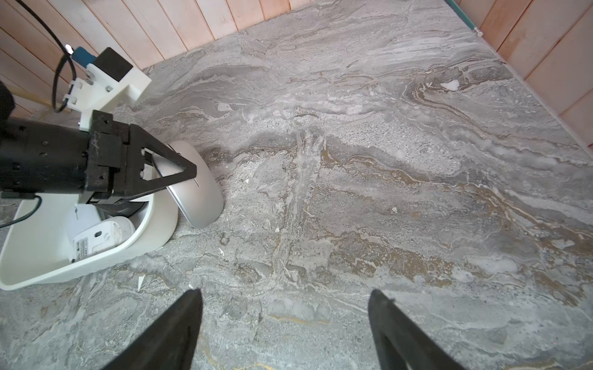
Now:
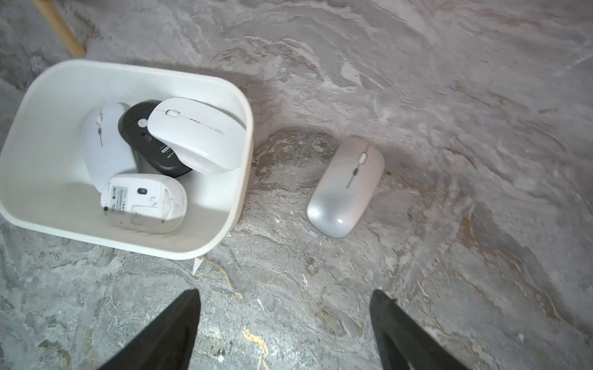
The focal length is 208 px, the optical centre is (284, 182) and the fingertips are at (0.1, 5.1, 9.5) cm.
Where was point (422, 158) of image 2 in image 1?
[282, 129]
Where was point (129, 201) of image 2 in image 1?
[89, 246]
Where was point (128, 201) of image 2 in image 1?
[89, 246]
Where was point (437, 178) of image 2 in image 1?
[295, 136]
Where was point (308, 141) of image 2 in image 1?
[205, 158]
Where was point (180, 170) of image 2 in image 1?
[133, 209]
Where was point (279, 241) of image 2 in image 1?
[197, 233]
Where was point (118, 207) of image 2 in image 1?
[82, 254]
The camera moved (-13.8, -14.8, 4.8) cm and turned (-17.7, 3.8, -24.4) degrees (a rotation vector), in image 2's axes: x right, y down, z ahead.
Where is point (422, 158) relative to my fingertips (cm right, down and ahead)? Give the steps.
Same point in image 1: (282, 129)
Lens distortion: small
Without the rotation = (282, 129) rotated by (17.7, -3.8, 24.4) degrees = (307, 56)
Shift in x = 307 − 422 = -115 px
Pixels from centre = 307 − 284 = 23 px
Depth = (focal length × move right − pixels from centre × move ahead) ÷ shift = (208 × (-13.8) − 23 × 4.8) ÷ (-115) = (-2870.4 − 110.4) ÷ (-115) = -2980.8 ÷ (-115) = 25.9 cm
Right of the camera ≈ 17.3 cm
Down from the camera ≈ -2.8 cm
From the fingertips = (right, down, depth) − fingertips = (17.3, -2.8, 25.9) − (0.1, 5.1, 9.5) = (17.2, -7.9, 16.4) cm
Would closing now pinch that exact spot? no
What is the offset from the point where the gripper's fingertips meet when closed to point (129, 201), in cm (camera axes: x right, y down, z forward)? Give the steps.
Same point in image 1: (89, 246)
Lens distortion: small
Without the rotation = (89, 246) rotated by (17.7, -3.8, 24.4) degrees = (62, 88)
Shift in y = 88 − 201 = -113 px
Pixels from centre = 88 − 182 = -94 px
Depth = (focal length × move down − pixels from centre × move ahead) ÷ shift = (208 × (-14.8) − (-94) × 4.8) ÷ (-113) = (-3078.4 − (-451.2)) ÷ (-113) = -2627.2 ÷ (-113) = 23.2 cm
Right of the camera = (x − centre x) × depth ÷ focal length = (129 − 284) × 23.2 ÷ 208 = -17.3 cm
Down from the camera = (y − centre y) × depth ÷ focal length = (201 − 182) × 23.2 ÷ 208 = 2.1 cm
From the fingertips = (right, down, depth) − fingertips = (-17.3, 2.1, 23.2) − (0.1, 5.1, 9.5) = (-17.4, -3.0, 13.7) cm
Would closing now pinch that exact spot? no
